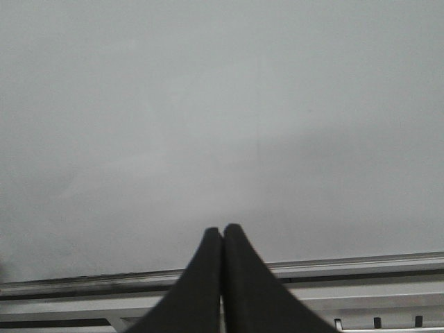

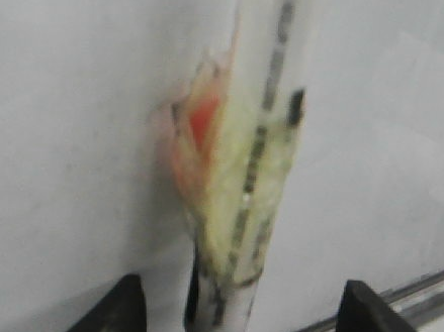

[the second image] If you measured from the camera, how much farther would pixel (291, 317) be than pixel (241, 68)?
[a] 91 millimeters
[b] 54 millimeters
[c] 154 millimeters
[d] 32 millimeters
a

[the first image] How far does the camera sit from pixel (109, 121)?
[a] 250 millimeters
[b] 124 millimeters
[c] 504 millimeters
a

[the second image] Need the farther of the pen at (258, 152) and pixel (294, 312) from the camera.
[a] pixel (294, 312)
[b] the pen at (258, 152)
a

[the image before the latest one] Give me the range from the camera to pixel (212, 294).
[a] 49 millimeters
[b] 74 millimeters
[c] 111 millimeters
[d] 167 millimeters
b

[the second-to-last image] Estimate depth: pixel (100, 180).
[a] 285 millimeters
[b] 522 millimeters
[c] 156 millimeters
a

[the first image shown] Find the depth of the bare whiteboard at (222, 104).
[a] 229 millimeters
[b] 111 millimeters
a

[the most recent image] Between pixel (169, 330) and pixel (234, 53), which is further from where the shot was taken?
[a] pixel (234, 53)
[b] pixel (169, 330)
b

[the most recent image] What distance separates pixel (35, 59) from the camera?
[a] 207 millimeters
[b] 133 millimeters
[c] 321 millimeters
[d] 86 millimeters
d

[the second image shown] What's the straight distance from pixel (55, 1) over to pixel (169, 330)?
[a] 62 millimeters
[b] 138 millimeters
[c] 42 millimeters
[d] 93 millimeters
d

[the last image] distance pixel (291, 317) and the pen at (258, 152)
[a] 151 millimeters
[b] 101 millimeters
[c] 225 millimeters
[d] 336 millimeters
b

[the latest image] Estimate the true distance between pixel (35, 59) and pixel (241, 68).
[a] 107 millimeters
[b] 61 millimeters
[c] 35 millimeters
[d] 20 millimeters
c

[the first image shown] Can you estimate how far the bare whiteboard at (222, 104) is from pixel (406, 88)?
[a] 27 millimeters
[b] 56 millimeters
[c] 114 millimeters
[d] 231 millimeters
c

